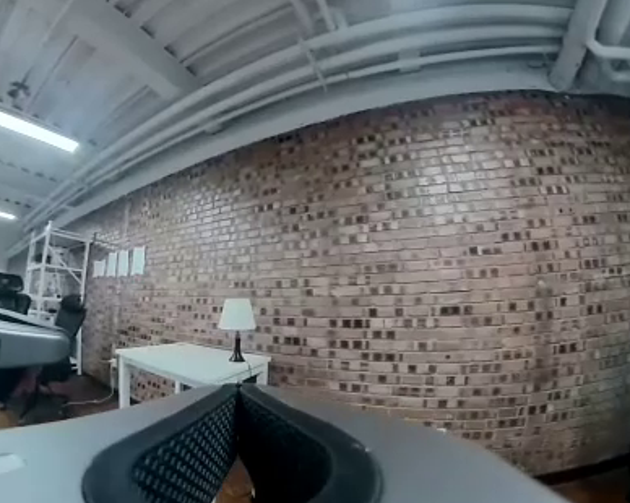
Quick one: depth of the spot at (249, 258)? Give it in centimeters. 165.2
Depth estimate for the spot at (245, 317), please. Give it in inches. 50.0
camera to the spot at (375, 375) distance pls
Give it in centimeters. 129.4
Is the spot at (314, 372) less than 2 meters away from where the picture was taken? yes
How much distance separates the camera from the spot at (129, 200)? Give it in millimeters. 2241
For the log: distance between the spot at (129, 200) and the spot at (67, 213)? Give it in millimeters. 2172
